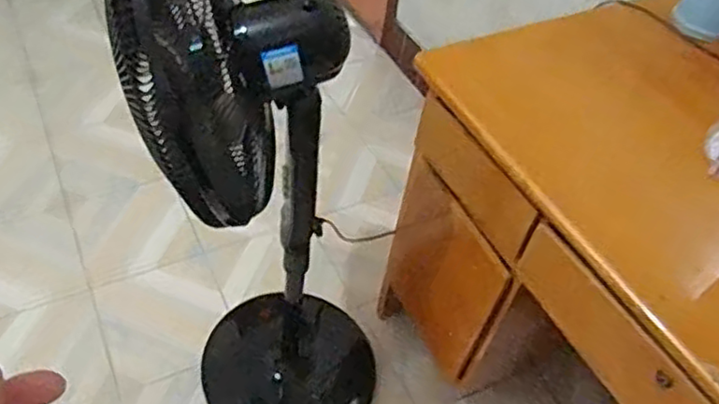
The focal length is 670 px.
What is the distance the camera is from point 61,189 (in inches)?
70.94

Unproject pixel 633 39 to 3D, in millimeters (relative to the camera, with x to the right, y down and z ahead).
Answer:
(526, -317, 1352)

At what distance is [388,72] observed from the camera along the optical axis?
2.348 m

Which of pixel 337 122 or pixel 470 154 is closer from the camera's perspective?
pixel 470 154

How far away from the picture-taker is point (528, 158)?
1.477 m

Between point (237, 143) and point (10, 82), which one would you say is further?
point (10, 82)

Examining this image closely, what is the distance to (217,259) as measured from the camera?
1.709 metres

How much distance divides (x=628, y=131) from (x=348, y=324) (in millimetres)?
754

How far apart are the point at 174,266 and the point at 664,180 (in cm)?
112.5

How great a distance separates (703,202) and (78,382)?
4.264 ft

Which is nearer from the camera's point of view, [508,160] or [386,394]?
[508,160]

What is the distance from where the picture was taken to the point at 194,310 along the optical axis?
1.599 m

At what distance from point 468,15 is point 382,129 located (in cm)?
41.5

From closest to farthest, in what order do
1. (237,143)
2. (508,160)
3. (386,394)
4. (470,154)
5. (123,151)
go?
(237,143) < (508,160) < (470,154) < (386,394) < (123,151)

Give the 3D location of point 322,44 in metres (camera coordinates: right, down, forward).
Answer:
(-0.049, -0.200, 0.835)

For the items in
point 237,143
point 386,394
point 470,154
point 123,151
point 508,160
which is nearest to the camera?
point 237,143

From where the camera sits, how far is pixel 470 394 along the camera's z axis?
158.2cm

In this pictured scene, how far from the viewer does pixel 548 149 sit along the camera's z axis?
1.460m

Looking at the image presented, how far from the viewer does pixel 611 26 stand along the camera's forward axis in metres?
1.366

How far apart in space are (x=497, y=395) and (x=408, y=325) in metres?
0.248

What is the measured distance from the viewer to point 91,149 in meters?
1.904

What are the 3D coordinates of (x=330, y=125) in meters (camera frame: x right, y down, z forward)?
(-0.092, -0.232, 2.013)

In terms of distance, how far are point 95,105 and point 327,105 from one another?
73.4 centimetres
